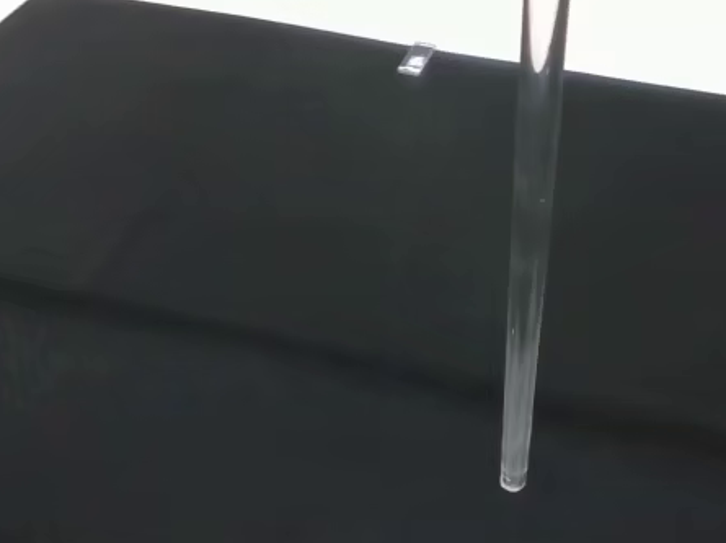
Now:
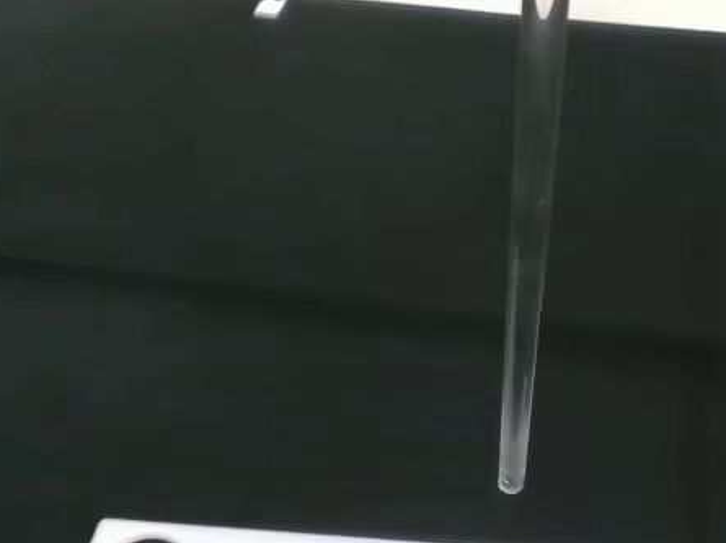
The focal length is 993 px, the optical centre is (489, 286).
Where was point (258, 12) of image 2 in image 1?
[402, 69]
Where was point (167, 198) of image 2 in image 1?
[306, 258]
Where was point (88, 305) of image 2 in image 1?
[226, 366]
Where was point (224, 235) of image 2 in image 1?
[360, 302]
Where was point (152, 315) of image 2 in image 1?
[287, 382]
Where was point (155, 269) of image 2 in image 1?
[292, 333]
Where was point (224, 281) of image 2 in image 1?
[359, 351]
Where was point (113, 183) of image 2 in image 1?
[254, 238]
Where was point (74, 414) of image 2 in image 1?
[207, 482]
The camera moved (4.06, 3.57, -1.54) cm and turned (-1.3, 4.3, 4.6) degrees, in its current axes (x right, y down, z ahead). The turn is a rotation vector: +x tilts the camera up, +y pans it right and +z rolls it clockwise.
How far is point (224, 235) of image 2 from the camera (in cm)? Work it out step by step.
Match in image 1: (360, 302)
Lens distortion: small
Corrected for the turn = (360, 302) rotated by (1.3, -4.3, -4.6) degrees = (284, 293)
Parallax in x = 284 - 224 = 60 px
Pixels from centre = 284 - 489 = -205 px
Depth = (focal length * move right - pixels from centre * move ahead) / parallax = (993 * 4.06 - (-205) * (-1.54)) / 60 = (4031.58 - 315.7) / 60 = 3715.88 / 60 = 61.9 cm
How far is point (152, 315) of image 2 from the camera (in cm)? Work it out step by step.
Match in image 1: (287, 382)
Lens distortion: small
Corrected for the turn = (287, 382) rotated by (1.3, -4.3, -4.6) degrees = (216, 380)
Parallax in y = 380 - 315 = 65 px
Pixels from centre = 380 - 286 = 94 px
Depth = (focal length * move down - pixels from centre * move ahead) / parallax = (993 * 3.57 - 94 * (-1.54)) / 65 = (3545.01 - (-144.76)) / 65 = 3689.77 / 65 = 56.8 cm
